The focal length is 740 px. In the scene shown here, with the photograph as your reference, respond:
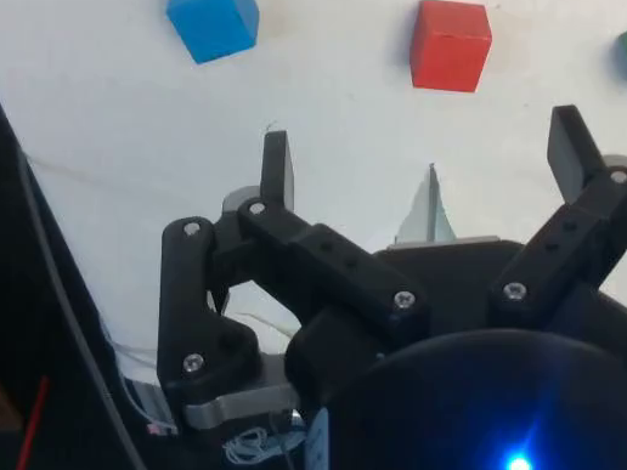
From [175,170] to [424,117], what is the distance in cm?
24.1

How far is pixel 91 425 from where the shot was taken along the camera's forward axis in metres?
1.678

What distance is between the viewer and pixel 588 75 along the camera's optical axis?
24.29 inches

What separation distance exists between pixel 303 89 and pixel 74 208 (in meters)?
0.277

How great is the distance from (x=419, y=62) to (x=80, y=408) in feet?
4.603

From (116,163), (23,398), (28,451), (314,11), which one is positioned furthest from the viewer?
(23,398)

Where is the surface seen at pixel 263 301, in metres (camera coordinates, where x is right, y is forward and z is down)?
(-0.058, 0.854, 0.077)

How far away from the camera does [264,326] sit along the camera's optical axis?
883 mm

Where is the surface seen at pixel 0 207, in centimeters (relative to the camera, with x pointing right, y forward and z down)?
(-73.4, 176.5, -6.6)

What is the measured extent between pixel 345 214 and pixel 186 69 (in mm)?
219

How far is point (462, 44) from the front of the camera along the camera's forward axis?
1.774 feet

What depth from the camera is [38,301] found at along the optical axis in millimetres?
1955

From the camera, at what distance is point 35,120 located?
2.201 feet

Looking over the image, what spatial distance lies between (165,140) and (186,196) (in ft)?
0.235

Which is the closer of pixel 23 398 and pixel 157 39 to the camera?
pixel 157 39

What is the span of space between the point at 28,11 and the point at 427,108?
0.333m

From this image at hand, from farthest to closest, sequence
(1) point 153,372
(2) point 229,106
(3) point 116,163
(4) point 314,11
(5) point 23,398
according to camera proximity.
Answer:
(5) point 23,398 > (1) point 153,372 > (3) point 116,163 > (2) point 229,106 > (4) point 314,11

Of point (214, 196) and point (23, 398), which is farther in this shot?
point (23, 398)

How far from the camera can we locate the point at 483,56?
0.548m

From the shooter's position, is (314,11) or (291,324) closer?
(314,11)

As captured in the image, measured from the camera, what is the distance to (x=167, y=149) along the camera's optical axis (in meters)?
0.691

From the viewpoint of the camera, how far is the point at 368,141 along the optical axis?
675 mm

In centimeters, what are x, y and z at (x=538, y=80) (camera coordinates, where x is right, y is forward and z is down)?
(19.0, 62.1, -13.0)
